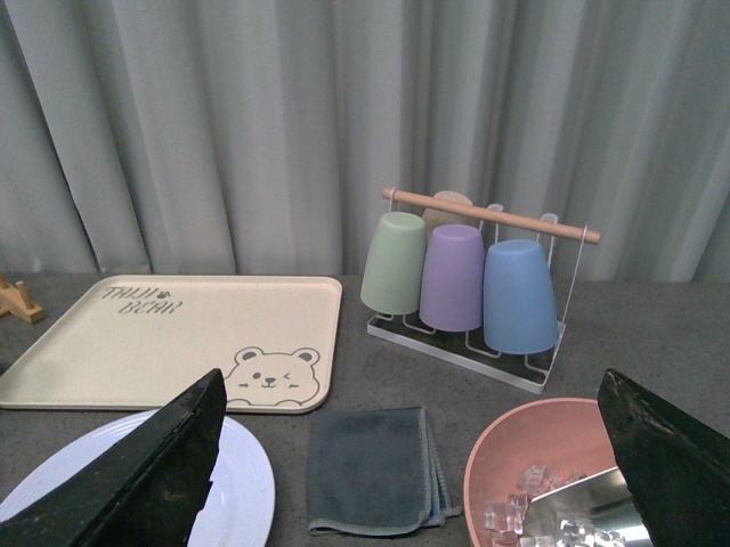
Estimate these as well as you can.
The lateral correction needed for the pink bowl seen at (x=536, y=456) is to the right.
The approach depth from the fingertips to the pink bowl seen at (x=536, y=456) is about 7.0 inches.
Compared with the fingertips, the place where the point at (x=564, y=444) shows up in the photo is lower.
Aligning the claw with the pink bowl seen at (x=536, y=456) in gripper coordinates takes 5.3 inches right and 9.8 inches down.
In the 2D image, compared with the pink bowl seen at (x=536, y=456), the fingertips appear higher.
